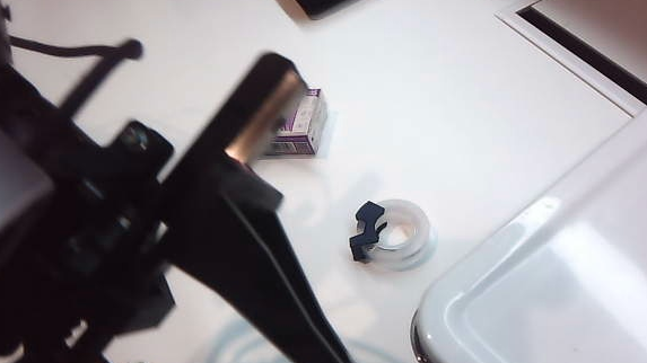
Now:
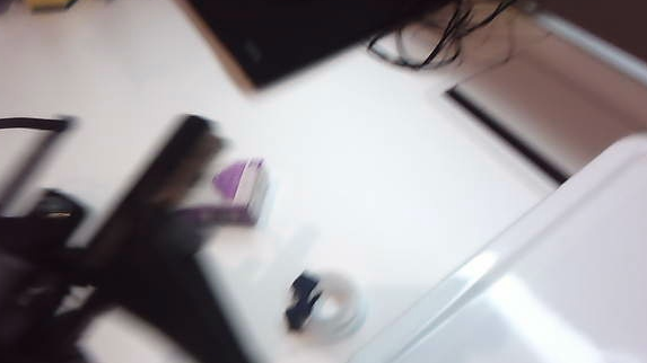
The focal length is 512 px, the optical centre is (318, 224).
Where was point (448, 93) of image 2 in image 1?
[520, 14]
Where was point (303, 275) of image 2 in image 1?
[368, 204]
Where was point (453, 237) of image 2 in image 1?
[528, 165]
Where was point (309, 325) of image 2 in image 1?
[376, 252]
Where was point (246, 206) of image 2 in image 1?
[305, 136]
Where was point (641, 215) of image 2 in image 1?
out of view
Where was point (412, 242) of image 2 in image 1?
[483, 171]
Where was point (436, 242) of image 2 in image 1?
[509, 171]
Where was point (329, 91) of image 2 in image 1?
[388, 16]
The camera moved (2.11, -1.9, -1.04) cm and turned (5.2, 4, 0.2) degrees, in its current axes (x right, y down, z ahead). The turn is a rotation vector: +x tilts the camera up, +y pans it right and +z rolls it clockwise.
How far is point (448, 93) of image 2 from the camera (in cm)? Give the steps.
Match in image 1: (520, 14)
Lens distortion: small
Without the rotation = (520, 14) rotated by (-5.2, -4, -0.2) degrees = (473, 70)
Shift in x = 473 - 448 = 25 px
Pixels from centre = 473 - 318 = 155 px
Depth = (focal length × move right - pixels from centre × move ahead) / shift = (512 × 2.11 - 155 × (-1.04)) / 25 = (1080.32 - (-161.2)) / 25 = 1241.52 / 25 = 49.7 cm
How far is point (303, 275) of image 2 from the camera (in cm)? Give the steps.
Match in image 1: (368, 204)
Lens distortion: small
Without the rotation = (368, 204) rotated by (-5.2, -4, -0.2) degrees = (332, 250)
Shift in x = 332 - 303 = 29 px
Pixels from centre = 332 - 318 = 14 px
Depth = (focal length × move right - pixels from centre × move ahead) / shift = (512 × 2.11 - 14 × (-1.04)) / 29 = (1080.32 - (-14.56)) / 29 = 1094.88 / 29 = 37.8 cm
